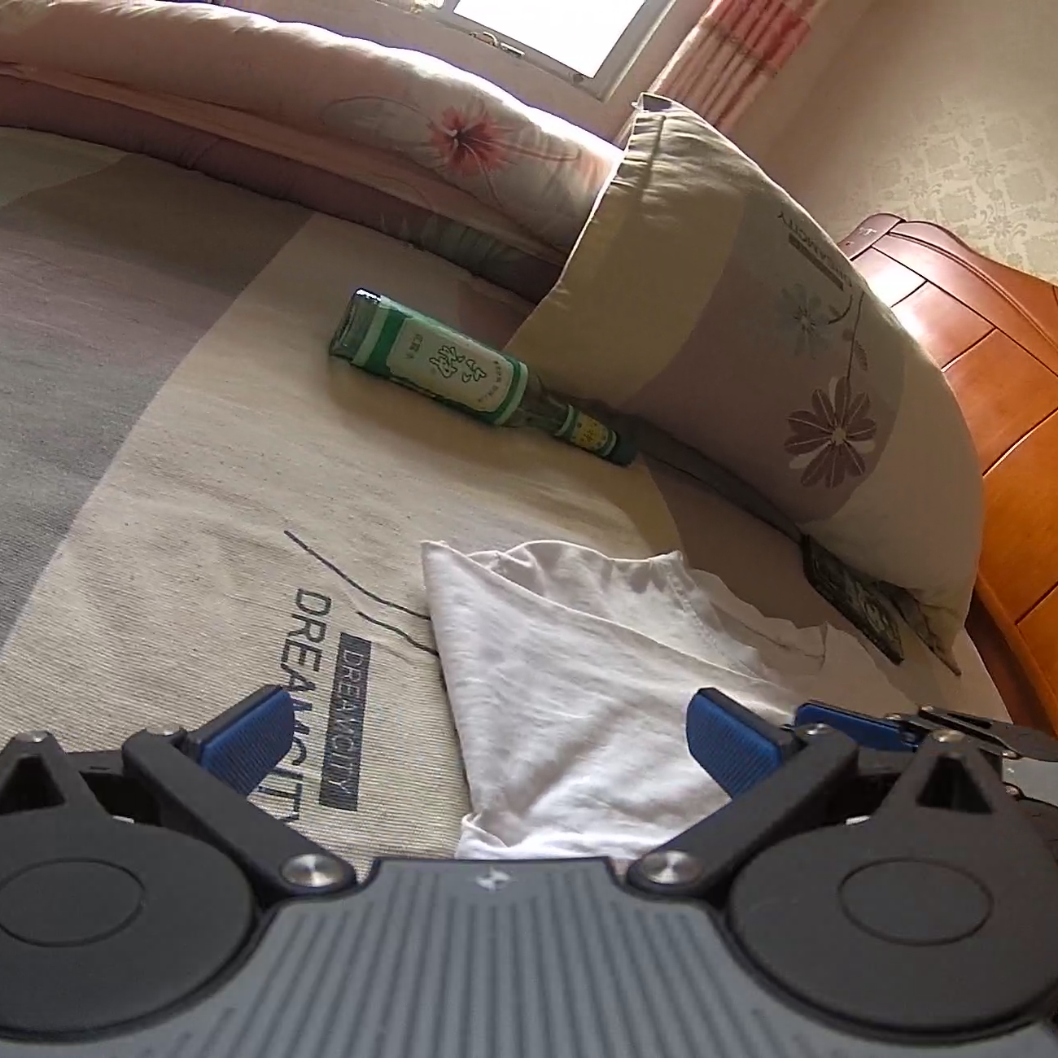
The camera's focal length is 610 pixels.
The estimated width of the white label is 0.042 m.
